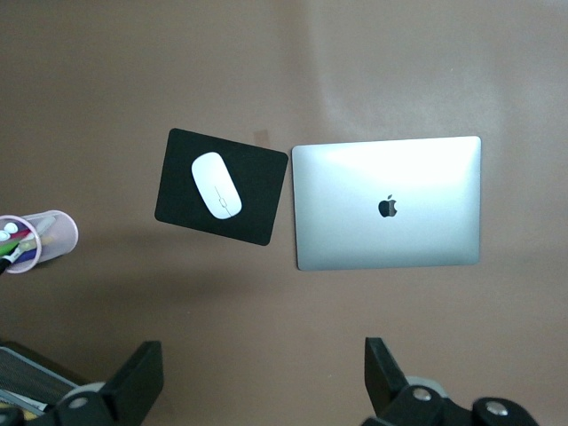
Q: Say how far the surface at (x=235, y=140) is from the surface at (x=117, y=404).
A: 502 mm
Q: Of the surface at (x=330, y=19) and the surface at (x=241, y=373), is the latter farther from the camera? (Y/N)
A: Y
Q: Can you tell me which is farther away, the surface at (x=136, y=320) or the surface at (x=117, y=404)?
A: the surface at (x=136, y=320)
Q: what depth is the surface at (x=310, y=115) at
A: 564 mm
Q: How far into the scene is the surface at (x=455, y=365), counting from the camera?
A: 604 mm
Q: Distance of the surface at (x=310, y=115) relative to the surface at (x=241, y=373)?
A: 474 mm
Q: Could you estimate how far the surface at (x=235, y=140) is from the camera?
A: 576 mm
